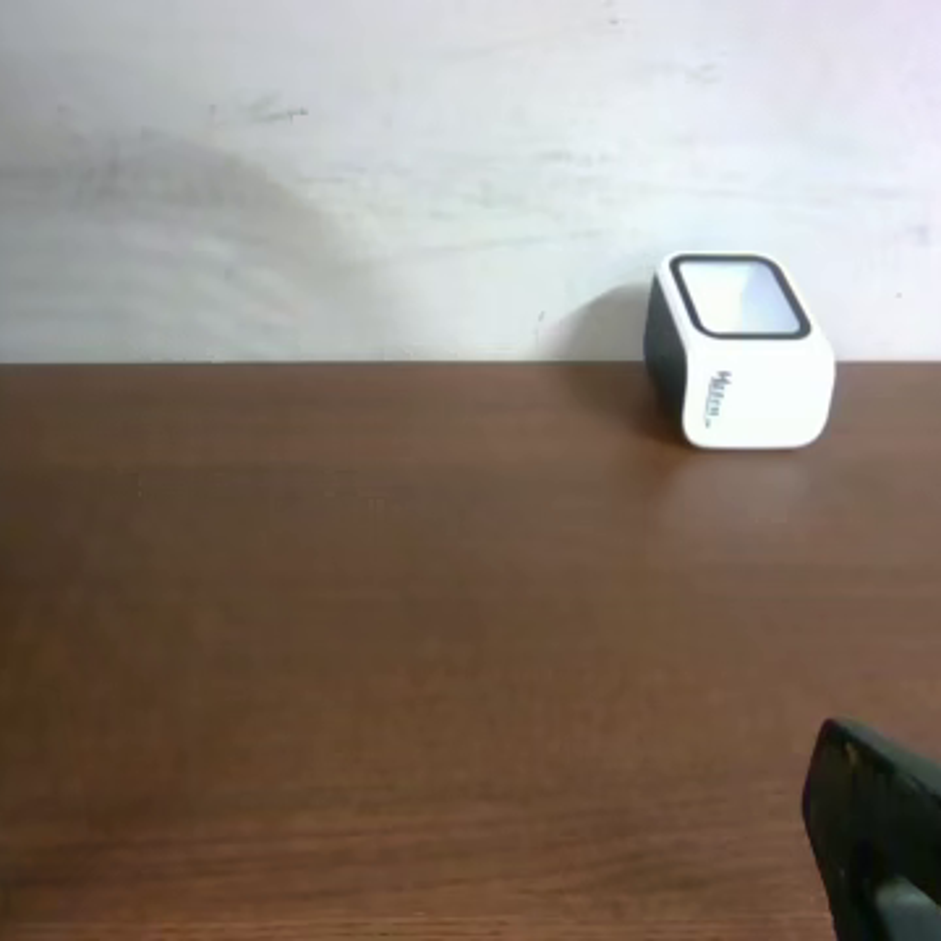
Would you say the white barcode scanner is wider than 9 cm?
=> yes
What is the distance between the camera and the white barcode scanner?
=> 50 cm
